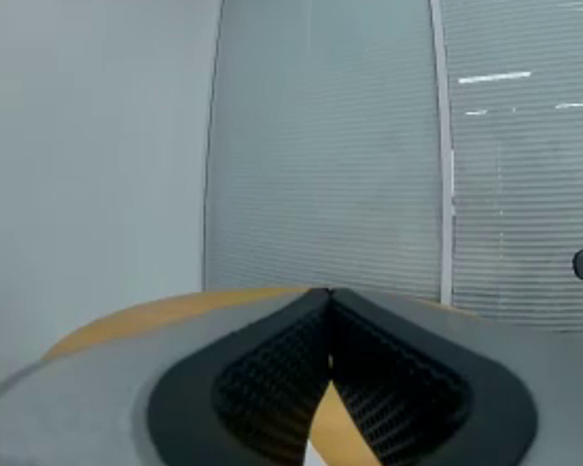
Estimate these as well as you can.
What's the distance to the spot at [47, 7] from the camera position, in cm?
It's about 98.4 centimetres away.
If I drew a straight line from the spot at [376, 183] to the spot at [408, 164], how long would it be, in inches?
5.3 inches or so.
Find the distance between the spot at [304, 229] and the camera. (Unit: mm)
It's roughly 1287 millimetres from the lens.
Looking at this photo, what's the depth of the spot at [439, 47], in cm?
The depth is 90.8 centimetres.
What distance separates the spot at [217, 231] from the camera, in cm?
Roughly 154.5 centimetres.
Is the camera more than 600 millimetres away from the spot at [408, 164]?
yes
